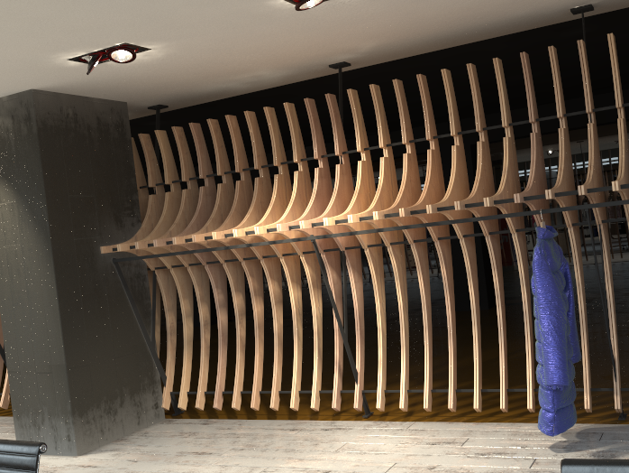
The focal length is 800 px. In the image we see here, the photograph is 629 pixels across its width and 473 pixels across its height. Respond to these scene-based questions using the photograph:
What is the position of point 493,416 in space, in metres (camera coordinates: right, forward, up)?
(1.29, 5.87, -1.31)

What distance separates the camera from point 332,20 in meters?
5.08

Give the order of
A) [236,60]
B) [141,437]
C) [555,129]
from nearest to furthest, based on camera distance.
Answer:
[236,60]
[141,437]
[555,129]

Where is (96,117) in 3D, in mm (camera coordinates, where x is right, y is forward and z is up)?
(-1791, 6492, 976)

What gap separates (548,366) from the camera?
4637mm

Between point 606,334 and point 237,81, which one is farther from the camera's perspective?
point 606,334

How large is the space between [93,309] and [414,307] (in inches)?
308

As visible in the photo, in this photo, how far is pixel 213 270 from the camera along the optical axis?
267 inches

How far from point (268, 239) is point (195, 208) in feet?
3.45

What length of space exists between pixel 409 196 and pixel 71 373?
2.86 meters

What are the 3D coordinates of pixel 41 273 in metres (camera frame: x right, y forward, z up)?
(-2.07, 5.94, -0.28)

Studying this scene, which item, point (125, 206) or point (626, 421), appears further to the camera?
point (125, 206)

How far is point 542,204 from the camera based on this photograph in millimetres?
5569

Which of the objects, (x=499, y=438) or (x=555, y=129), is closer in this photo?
(x=499, y=438)

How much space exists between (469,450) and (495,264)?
4.54 ft

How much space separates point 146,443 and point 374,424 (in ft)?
5.75

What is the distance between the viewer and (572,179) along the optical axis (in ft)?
18.5

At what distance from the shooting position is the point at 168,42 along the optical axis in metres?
5.08

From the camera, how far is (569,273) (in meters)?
5.19

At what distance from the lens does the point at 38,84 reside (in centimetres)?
575

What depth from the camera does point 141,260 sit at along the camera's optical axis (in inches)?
269

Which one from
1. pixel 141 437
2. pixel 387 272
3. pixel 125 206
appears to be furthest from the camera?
pixel 387 272

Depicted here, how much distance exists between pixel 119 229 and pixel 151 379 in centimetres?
132
